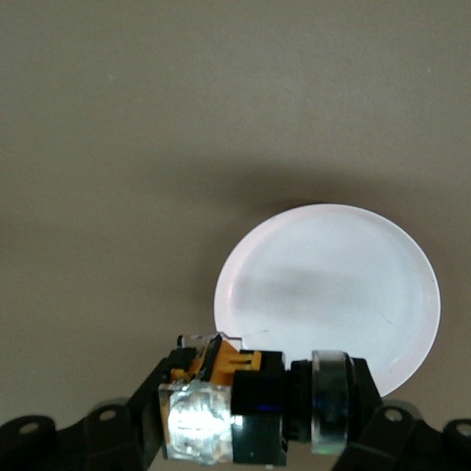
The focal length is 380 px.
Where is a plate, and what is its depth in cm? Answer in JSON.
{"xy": [326, 277], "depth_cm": 32.0}
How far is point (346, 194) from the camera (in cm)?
30.6
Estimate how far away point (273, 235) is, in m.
0.311
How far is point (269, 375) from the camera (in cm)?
13.1
